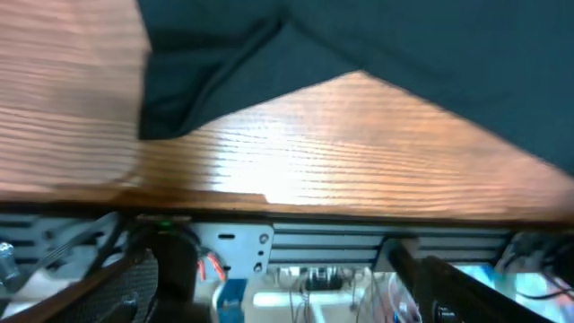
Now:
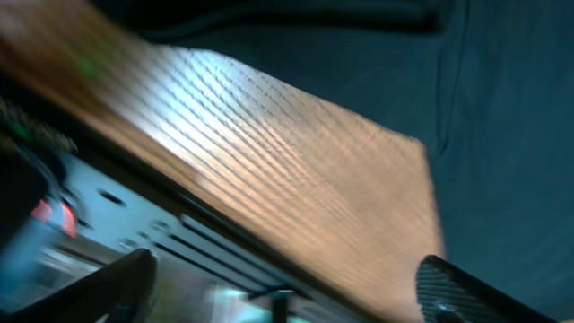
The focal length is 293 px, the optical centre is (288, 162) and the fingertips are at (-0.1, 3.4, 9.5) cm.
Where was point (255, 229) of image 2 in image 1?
[328, 209]
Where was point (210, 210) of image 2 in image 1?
[289, 214]
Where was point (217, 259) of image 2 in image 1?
[322, 246]
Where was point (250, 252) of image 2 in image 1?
[340, 224]
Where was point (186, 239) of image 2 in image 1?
[286, 242]
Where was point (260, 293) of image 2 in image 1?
[375, 259]
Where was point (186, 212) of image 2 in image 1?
[275, 221]
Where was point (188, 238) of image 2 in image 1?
[287, 240]
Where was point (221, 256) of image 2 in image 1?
[320, 241]
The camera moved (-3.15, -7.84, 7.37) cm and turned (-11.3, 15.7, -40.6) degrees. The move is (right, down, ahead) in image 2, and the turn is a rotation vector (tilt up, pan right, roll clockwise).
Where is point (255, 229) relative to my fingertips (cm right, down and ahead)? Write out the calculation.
In image 1: (328, 209)
Lens distortion: small
Corrected for the turn = (328, 209) rotated by (11.3, -15.7, 40.6) degrees = (233, 142)
Shift in y = 142 - 229 = -87 px
Pixels from centre = 142 - 162 = -20 px
Depth = (focal length × move down - pixels from centre × move ahead) / shift = (293 × (-7.84) - (-20) × 7.37) / (-87) = (-2297.12 - (-147.4)) / (-87) = -2149.72 / (-87) = 24.7 cm
Right of the camera = (x - centre x) × depth / focal length = (255 - 288) × 24.7 / 293 = -2.8 cm
Down from the camera = (y - centre y) × depth / focal length = (229 - 162) × 24.7 / 293 = 5.6 cm
From the fingertips = (right, down, depth) - fingertips = (-2.8, 5.6, 24.7) - (-0.1, 3.4, 9.5) = (-2.7, 2.2, 15.2) cm
Is that point where the fingertips would close? no
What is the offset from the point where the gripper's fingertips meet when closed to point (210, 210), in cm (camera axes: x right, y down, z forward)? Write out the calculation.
In image 1: (289, 214)
Lens distortion: small
Corrected for the turn = (289, 214) rotated by (11.3, -15.7, 40.6) degrees = (198, 121)
Shift in y = 121 - 210 = -89 px
Pixels from centre = 121 - 162 = -41 px
Depth = (focal length × move down - pixels from centre × move ahead) / shift = (293 × (-7.84) - (-41) × 7.37) / (-89) = (-2297.12 - (-302.17)) / (-89) = -1994.95 / (-89) = 22.4 cm
Right of the camera = (x - centre x) × depth / focal length = (210 - 288) × 22.4 / 293 = -6.0 cm
Down from the camera = (y - centre y) × depth / focal length = (210 - 162) × 22.4 / 293 = 3.7 cm
From the fingertips = (right, down, depth) - fingertips = (-6.0, 3.7, 22.4) - (-0.1, 3.4, 9.5) = (-5.9, 0.3, 12.9) cm
Is that point where the fingertips would close? no
